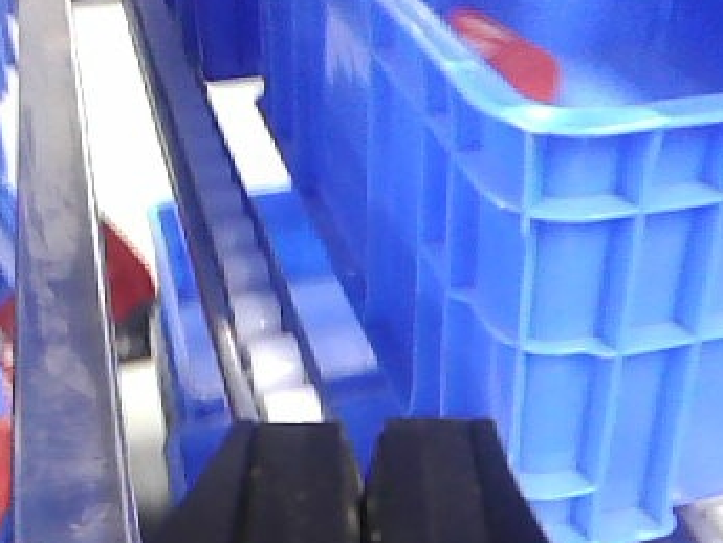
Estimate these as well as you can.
1. How much distance lies between point <313, 432> and the point near <74, 367>, point to point, in centimetres? Digits only.
30.7
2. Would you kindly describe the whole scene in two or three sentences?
A large, ribbed blue plastic crate fills the right side of the view, with a red object visible inside it. To its left are a narrow strip of pale rollers, more blue plastic, and a long greyish metal bar with something red behind it. Two dark gripper fingers reach in from the bottom edge, and the image is a little blurry.
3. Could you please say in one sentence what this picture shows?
A close, slightly blurry view past dark gripper fingers shows a blue plastic crate with a red object inside, next to a narrow row of rollers and a long metal bar.
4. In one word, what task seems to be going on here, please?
Sorting
5. What's the camera depth reading for the point near <74, 367>, in centimetres? Digits only.
39.7
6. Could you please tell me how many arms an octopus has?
Eight arms
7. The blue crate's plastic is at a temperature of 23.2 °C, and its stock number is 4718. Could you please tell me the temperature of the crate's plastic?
23.2 °C
8. Which of these is closer to the viewer: point <422, 288> or point <315, 74>?
point <422, 288>
